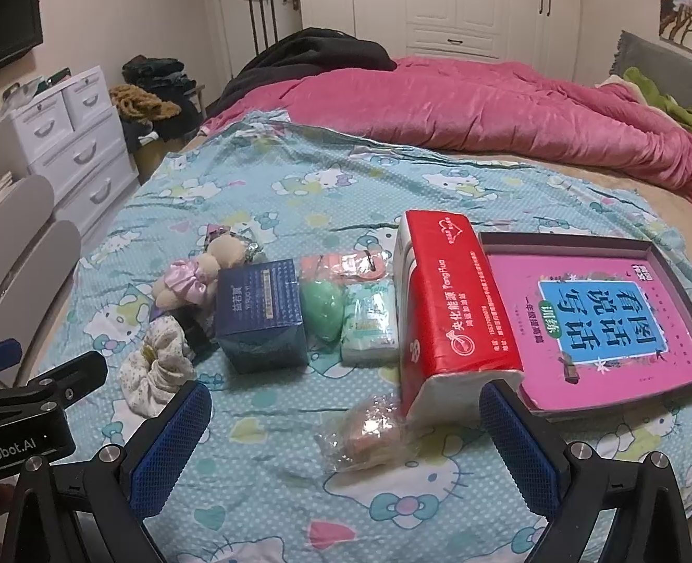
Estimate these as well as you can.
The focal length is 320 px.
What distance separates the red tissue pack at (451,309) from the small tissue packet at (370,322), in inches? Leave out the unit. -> 3.6
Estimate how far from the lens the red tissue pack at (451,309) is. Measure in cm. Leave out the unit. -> 21.6
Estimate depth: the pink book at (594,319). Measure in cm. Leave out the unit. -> 27.6
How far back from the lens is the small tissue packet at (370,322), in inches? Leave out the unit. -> 11.4
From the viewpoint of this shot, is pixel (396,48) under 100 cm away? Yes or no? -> no
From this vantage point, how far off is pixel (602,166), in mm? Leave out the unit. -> 566
